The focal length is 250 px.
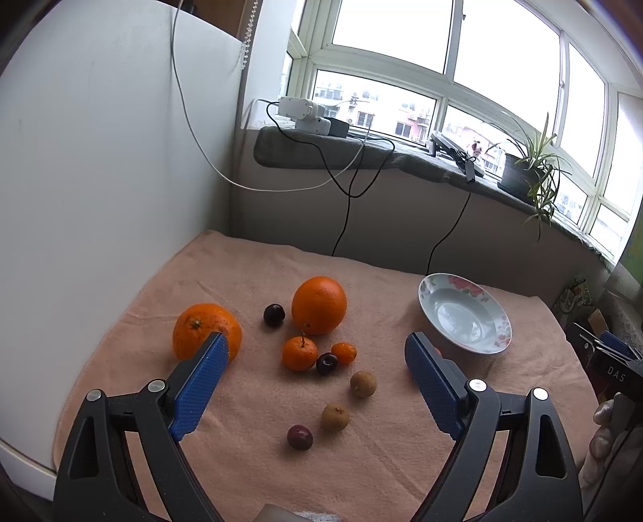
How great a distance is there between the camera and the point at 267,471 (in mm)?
151

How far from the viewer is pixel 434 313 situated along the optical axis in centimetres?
34.5

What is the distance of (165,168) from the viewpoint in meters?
0.274

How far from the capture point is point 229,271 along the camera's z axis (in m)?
0.362

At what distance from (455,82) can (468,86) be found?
0.332ft

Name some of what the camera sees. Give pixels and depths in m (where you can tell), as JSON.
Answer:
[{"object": "peach towel", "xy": [249, 461], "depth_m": 0.155}, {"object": "kumquat", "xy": [344, 352], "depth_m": 0.258}, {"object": "white board", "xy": [100, 180]}, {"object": "small mandarin", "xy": [299, 353], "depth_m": 0.239}]

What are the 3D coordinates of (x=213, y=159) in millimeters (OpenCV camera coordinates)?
(-198, -207, 413)

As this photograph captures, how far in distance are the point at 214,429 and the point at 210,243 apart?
1.045 feet

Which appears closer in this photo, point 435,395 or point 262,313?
point 435,395

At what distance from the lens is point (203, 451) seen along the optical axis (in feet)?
0.493

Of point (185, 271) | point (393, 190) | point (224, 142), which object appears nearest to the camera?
point (185, 271)

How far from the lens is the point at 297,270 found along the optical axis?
15.42 inches

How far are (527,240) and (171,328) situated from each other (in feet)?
2.763

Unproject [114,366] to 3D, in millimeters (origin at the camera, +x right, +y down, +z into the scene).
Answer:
(-219, 108, 184)

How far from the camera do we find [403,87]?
0.944 metres

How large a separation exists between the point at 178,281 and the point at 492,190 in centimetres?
67.8

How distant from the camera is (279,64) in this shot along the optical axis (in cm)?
54.4

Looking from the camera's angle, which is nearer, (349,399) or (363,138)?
(349,399)
